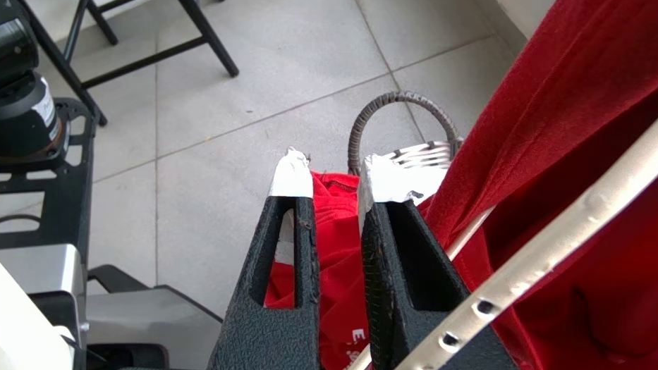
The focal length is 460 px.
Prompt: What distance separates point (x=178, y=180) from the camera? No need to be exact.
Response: About 108 centimeters.

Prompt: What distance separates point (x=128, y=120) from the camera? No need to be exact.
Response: About 126 centimeters.

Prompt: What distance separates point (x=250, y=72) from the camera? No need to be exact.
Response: About 122 centimeters.

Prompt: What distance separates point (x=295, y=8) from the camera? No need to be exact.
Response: About 132 centimeters.

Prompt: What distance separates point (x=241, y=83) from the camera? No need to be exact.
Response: About 120 centimeters.

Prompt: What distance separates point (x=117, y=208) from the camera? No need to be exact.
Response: About 109 centimeters.

